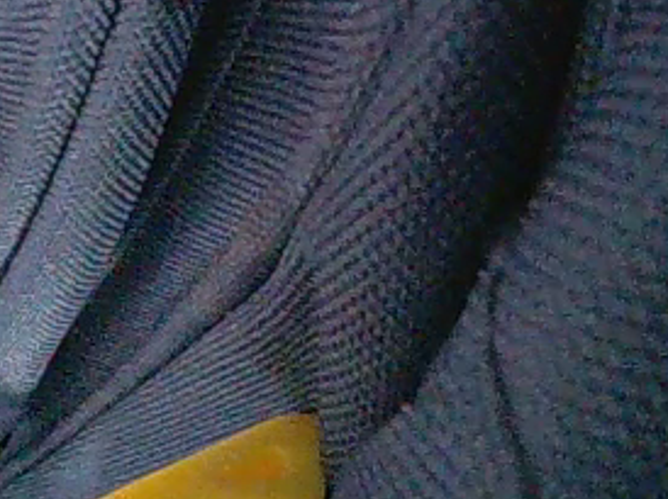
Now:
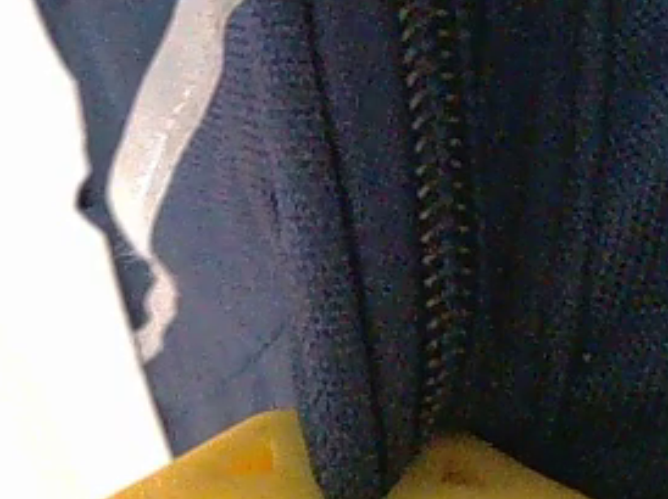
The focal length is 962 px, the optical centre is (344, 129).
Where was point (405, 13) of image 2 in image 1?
moved
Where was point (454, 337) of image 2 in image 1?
moved
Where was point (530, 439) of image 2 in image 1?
moved
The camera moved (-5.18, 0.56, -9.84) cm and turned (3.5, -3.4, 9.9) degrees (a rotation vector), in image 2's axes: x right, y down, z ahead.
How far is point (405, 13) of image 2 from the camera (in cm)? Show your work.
Same point in image 1: it moved, so can't triangulate
Depth: about 7.6 cm
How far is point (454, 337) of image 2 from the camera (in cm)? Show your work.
Same point in image 1: it moved, so can't triangulate
Depth: about 7.9 cm
